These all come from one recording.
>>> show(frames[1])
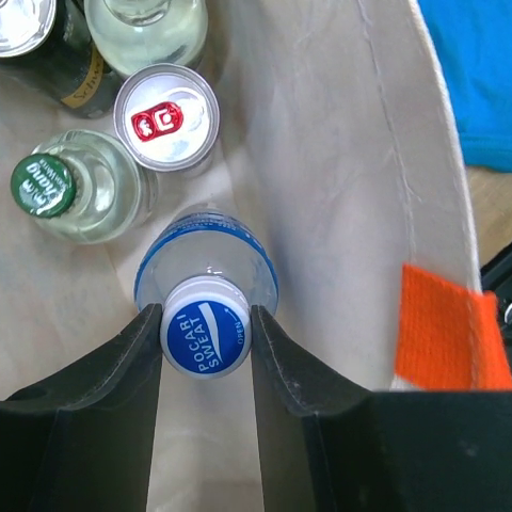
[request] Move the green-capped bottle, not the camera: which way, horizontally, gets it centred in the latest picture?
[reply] right
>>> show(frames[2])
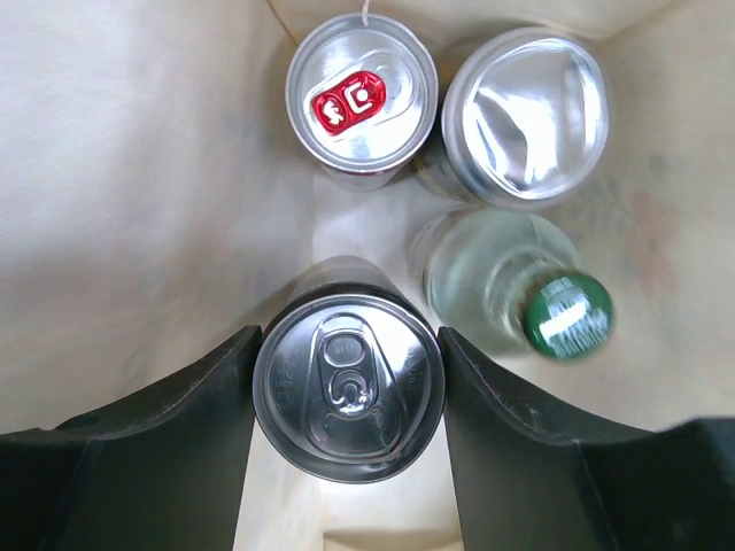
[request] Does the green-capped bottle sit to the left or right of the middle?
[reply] right
